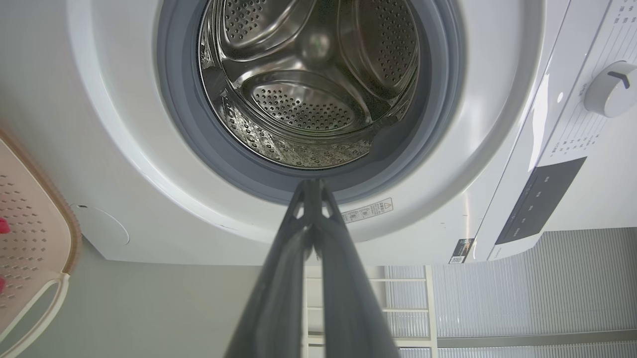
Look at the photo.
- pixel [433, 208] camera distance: 13.8 inches.
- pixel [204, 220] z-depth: 15.1 inches.
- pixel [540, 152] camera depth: 11.5 inches.
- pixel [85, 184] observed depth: 14.1 inches.
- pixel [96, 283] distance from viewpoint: 19.4 inches.
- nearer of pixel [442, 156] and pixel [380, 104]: Pixel [442, 156].
